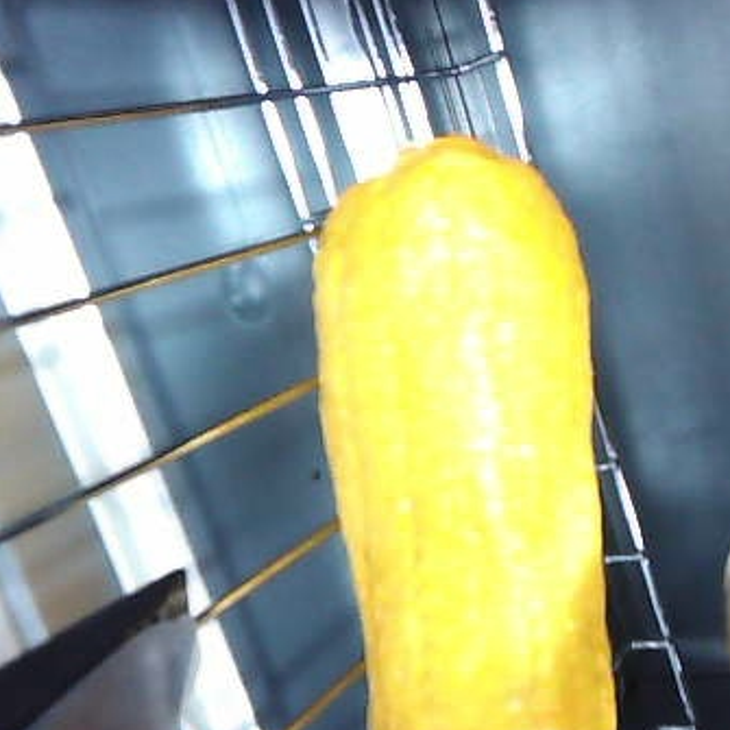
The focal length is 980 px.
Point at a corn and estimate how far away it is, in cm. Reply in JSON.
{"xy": [454, 327], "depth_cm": 14.4}
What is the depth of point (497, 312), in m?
0.145
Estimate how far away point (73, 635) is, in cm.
10.6
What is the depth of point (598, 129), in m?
0.300
